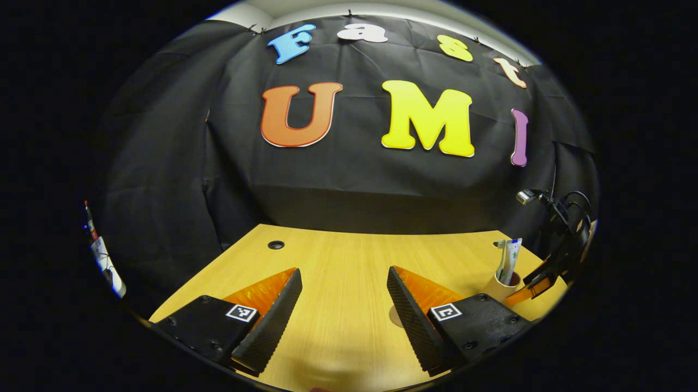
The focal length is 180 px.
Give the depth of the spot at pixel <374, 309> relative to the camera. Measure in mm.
290 millimetres, roughly.

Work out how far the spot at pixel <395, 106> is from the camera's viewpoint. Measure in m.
About 0.484 metres.

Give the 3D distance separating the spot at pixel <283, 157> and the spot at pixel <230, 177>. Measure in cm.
Estimated: 26.2 centimetres.

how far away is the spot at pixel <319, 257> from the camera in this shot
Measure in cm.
Looks like 47.4 centimetres.

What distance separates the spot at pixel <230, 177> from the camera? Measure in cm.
Approximately 58.6 centimetres.

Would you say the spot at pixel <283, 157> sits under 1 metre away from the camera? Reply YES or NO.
YES

